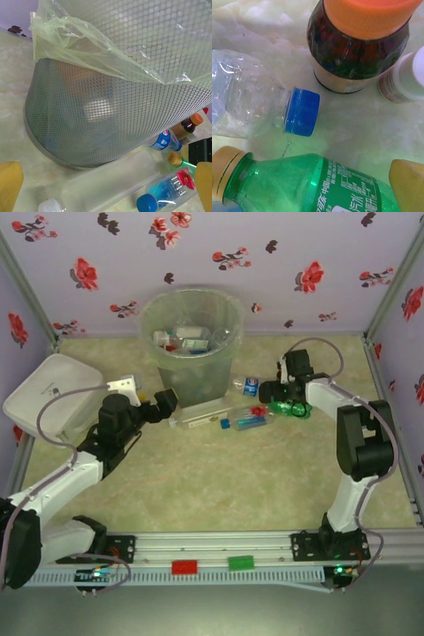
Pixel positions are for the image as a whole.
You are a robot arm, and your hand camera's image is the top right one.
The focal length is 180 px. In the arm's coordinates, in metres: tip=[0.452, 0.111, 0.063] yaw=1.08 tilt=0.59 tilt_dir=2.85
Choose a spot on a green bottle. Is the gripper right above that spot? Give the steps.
Green bottle: at (310, 186)
Going straight down, the gripper lands at: (300, 170)
Gap right in the picture ~ 0.006 m
Gap up in the picture ~ -0.006 m
Picture right, in the arm's axes = (cos(yaw), sin(yaw)) = (cos(1.08), sin(1.08)) = (0.471, 0.882)
Picture up, in the arm's axes = (-sin(yaw), cos(yaw)) = (-0.882, 0.471)
Move = gap right * picture right + gap up * picture up = 0.006 * (0.471, 0.882) + (-0.006) * (-0.882, 0.471) = (0.008, 0.002) m
Target = tip + move = (0.452, 0.111) + (0.008, 0.002) = (0.460, 0.113) m
Length of the move = sqrt(0.008**2 + 0.002**2) = 0.008 m
Lined up (within 0.02 m)? 0.008 < 0.02, so yes
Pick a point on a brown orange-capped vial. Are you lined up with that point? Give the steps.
Brown orange-capped vial: at (362, 38)
Going straight down, the gripper lands at: (300, 170)
Gap right in the picture ~ 0.026 m
Gap up in the picture ~ 0.050 m
Picture right, in the arm's axes = (cos(yaw), sin(yaw)) = (cos(1.08), sin(1.08)) = (0.471, 0.882)
Picture up, in the arm's axes = (-sin(yaw), cos(yaw)) = (-0.882, 0.471)
Move = gap right * picture right + gap up * picture up = 0.026 * (0.471, 0.882) + 0.050 * (-0.882, 0.471) = (-0.032, 0.046) m
Target = tip + move = (0.452, 0.111) + (-0.032, 0.046) = (0.420, 0.157) m
Length of the move = sqrt((-0.032)**2 + 0.046**2) = 0.056 m
Lined up (within 0.02 m)? 0.056 >= 0.02, so no
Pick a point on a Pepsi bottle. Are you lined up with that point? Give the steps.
Pepsi bottle: at (215, 96)
Going straight down, the gripper lands at: (300, 170)
Gap right in the picture ~ -0.044 m
Gap up in the picture ~ 0.040 m
Picture right, in the arm's axes = (cos(yaw), sin(yaw)) = (cos(1.08), sin(1.08)) = (0.471, 0.882)
Picture up, in the arm's axes = (-sin(yaw), cos(yaw)) = (-0.882, 0.471)
Move = gap right * picture right + gap up * picture up = -0.044 * (0.471, 0.882) + 0.040 * (-0.882, 0.471) = (-0.056, -0.020) m
Target = tip + move = (0.452, 0.111) + (-0.056, -0.020) = (0.396, 0.091) m
Length of the move = sqrt((-0.056)**2 + (-0.020)**2) = 0.059 m
Lined up (within 0.02 m)? 0.059 >= 0.02, so no
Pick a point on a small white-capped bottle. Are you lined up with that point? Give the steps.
Small white-capped bottle: at (416, 77)
Going straight down, the gripper lands at: (300, 170)
Gap right in the picture ~ 0.059 m
Gap up in the picture ~ 0.044 m
Picture right, in the arm's axes = (cos(yaw), sin(yaw)) = (cos(1.08), sin(1.08)) = (0.471, 0.882)
Picture up, in the arm's axes = (-sin(yaw), cos(yaw)) = (-0.882, 0.471)
Move = gap right * picture right + gap up * picture up = 0.059 * (0.471, 0.882) + 0.044 * (-0.882, 0.471) = (-0.011, 0.073) m
Target = tip + move = (0.452, 0.111) + (-0.011, 0.073) = (0.441, 0.184) m
Length of the move = sqrt((-0.011)**2 + 0.073**2) = 0.074 m
Lined up (within 0.02 m)? 0.074 >= 0.02, so no
